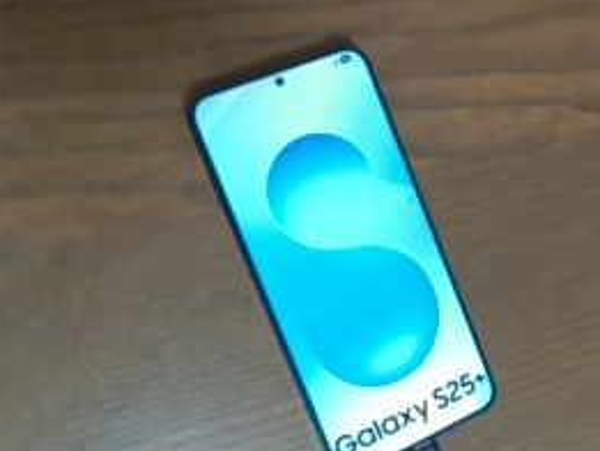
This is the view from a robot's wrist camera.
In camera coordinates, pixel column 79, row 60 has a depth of 11.1 inches.
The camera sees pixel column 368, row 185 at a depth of 11.6 inches.
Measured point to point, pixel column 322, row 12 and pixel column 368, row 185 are 2.9 inches apart.
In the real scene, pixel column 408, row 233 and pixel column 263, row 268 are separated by 2.3 inches, point to point.
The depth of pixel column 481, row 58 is 12.7 inches.
